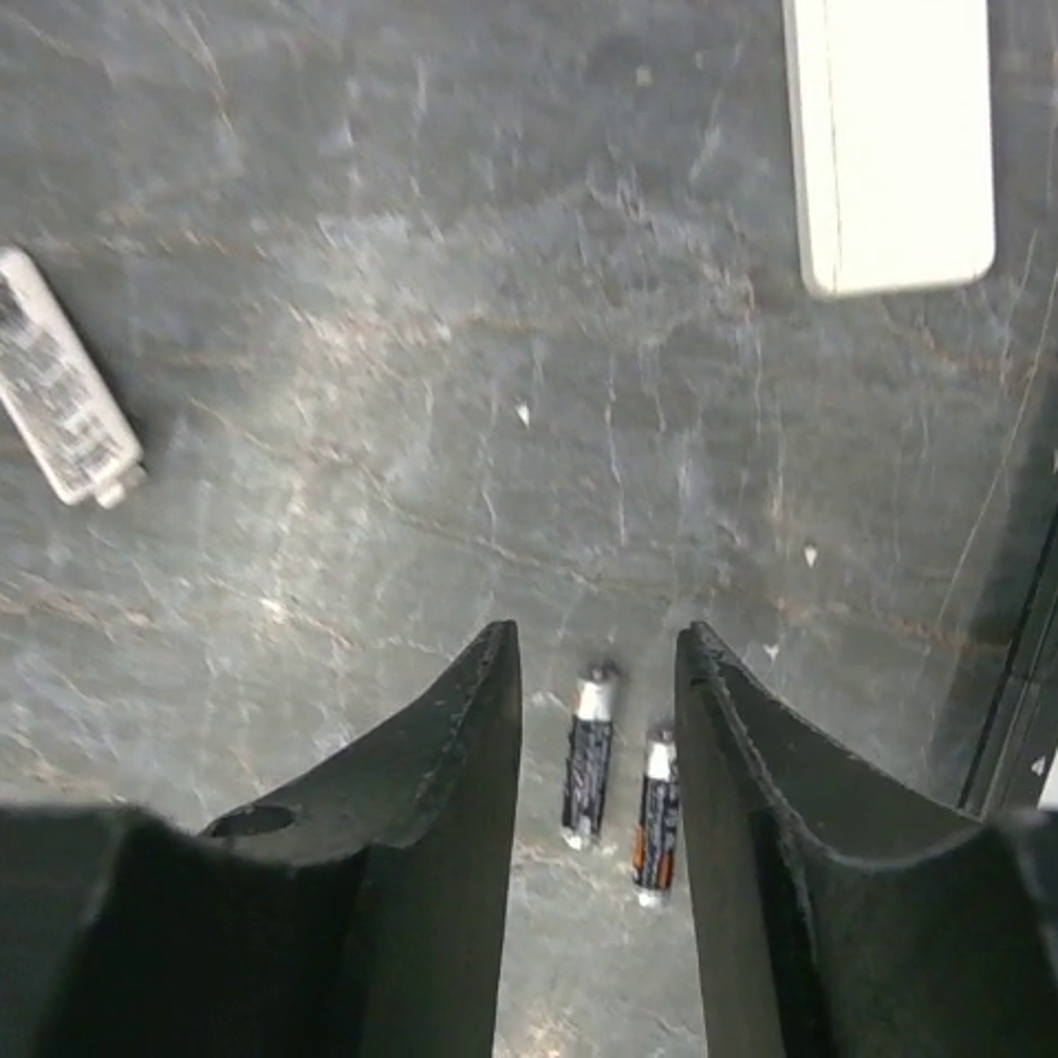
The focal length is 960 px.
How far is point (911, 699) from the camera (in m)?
0.221
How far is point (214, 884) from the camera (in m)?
0.039
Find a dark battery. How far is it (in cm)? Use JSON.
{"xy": [589, 737], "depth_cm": 22.5}
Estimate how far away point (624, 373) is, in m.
0.212
